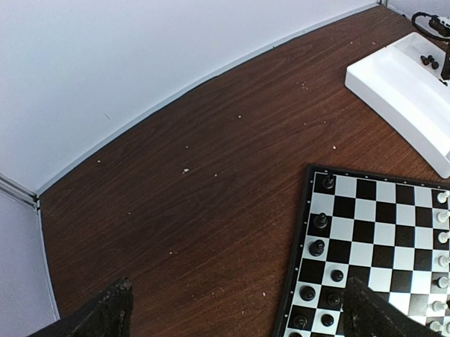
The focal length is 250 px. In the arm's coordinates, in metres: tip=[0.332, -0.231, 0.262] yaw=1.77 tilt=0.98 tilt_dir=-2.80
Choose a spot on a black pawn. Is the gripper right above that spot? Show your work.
Black pawn: pixel (316, 247)
Where the gripper would land: (275, 298)
Gap right in the picture ≈ 0.058 m
Gap up in the picture ≈ 0.063 m
Picture right, in the arm's axes = (cos(yaw), sin(yaw)) = (cos(1.77), sin(1.77)) = (-0.198, 0.980)
Picture up, in the arm's axes = (-sin(yaw), cos(yaw)) = (-0.980, -0.198)
Move = gap right × picture right + gap up × picture up = 0.058 × (-0.198, 0.980) + 0.063 × (-0.980, -0.198) = (-0.073, 0.044) m
Target = tip + move = (0.332, -0.231) + (-0.073, 0.044) = (0.259, -0.187) m
Distance to move = √((-0.073)² + 0.044²) = 0.085 m
Lined up (within 0.02 m)? 0.085 ≥ 0.02, so no
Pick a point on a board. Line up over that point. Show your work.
Board: pixel (379, 236)
Where the gripper would land: (275, 298)
Gap right in the picture ≈ 0.149 m
Gap up in the picture ≈ 0.067 m
Picture right, in the arm's axes = (cos(yaw), sin(yaw)) = (cos(1.77), sin(1.77)) = (-0.198, 0.980)
Picture up, in the arm's axes = (-sin(yaw), cos(yaw)) = (-0.980, -0.198)
Move = gap right × picture right + gap up × picture up = 0.149 × (-0.198, 0.980) + 0.067 × (-0.980, -0.198) = (-0.095, 0.133) m
Target = tip + move = (0.332, -0.231) + (-0.095, 0.133) = (0.237, -0.098) m
Distance to move = √((-0.095)² + 0.133²) = 0.163 m
Lined up already (within 0.02 m)? 0.163 ≥ 0.02, so no
